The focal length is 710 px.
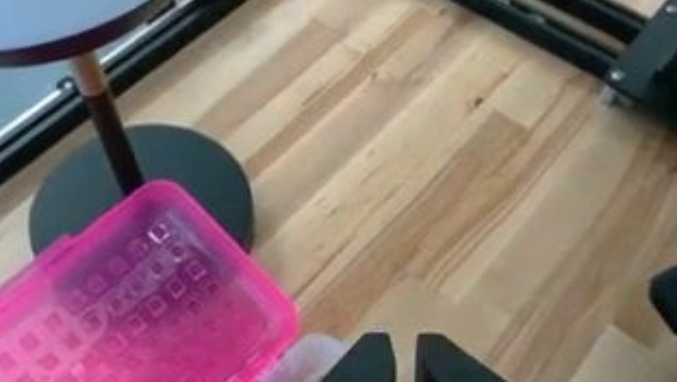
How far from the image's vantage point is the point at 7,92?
1786mm

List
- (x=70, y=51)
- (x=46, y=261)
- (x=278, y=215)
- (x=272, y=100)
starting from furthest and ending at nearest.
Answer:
(x=272, y=100) → (x=278, y=215) → (x=46, y=261) → (x=70, y=51)

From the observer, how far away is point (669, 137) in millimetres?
576

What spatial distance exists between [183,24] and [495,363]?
0.382 meters

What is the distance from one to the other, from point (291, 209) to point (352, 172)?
0.190ft

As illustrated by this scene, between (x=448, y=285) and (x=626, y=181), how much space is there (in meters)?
0.175

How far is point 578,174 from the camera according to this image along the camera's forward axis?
1.807ft

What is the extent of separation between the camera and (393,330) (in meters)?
0.467

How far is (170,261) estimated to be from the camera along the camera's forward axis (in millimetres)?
452

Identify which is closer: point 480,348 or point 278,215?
point 480,348

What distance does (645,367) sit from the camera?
455 mm

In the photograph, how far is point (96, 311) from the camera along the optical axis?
1.409 ft

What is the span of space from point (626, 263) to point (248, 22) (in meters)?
0.377

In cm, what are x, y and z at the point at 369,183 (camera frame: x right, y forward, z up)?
(2.4, 53.9, 0.5)

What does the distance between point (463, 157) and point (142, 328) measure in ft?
0.908

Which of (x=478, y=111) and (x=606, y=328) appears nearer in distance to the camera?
(x=606, y=328)

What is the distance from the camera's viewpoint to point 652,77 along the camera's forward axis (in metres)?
0.579

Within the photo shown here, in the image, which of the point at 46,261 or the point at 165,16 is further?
the point at 165,16

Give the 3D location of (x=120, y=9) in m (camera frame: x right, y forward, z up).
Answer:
(-0.081, 0.268, 0.067)

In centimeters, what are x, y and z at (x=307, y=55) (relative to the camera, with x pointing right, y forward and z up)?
(-2.7, 61.9, 11.6)

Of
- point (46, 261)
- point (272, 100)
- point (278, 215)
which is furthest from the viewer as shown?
point (272, 100)

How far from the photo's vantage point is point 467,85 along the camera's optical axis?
604 mm

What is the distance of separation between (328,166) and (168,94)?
5.88 inches
